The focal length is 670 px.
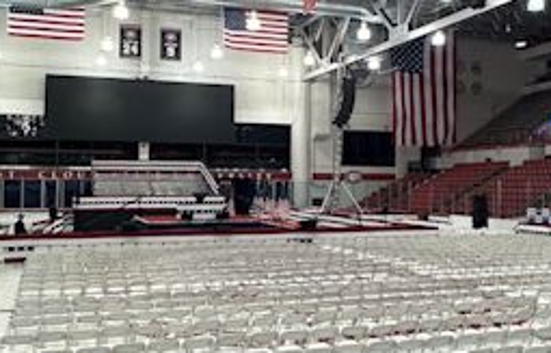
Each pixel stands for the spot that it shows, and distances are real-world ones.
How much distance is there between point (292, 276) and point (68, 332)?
493cm

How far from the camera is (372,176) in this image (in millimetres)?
34744

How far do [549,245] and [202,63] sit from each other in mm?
19194

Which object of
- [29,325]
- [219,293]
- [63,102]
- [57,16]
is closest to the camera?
[29,325]

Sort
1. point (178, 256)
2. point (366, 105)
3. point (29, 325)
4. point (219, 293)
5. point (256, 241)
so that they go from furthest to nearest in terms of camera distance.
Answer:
1. point (366, 105)
2. point (256, 241)
3. point (178, 256)
4. point (219, 293)
5. point (29, 325)

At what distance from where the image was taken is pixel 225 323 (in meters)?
7.68

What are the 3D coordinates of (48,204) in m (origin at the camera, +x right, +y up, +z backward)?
(-9.66, -1.12, -29.09)

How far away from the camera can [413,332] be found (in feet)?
25.1

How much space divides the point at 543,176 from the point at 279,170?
475 inches

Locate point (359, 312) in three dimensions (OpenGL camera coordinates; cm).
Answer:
(101, -160, -817)

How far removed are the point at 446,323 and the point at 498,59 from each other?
104 ft

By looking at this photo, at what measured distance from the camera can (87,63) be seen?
2936cm

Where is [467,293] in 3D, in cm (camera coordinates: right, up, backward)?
(267, -159, -943)

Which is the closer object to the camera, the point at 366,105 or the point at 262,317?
the point at 262,317

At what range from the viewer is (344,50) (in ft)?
93.0

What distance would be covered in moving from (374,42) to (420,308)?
21.6 metres

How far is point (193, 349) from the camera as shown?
22.6ft

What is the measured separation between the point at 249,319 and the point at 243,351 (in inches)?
52.9

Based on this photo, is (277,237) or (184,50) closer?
(277,237)

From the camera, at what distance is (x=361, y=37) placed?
2215 cm

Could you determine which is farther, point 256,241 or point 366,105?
point 366,105

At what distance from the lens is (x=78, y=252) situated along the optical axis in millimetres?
15099

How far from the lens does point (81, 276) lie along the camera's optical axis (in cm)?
1078
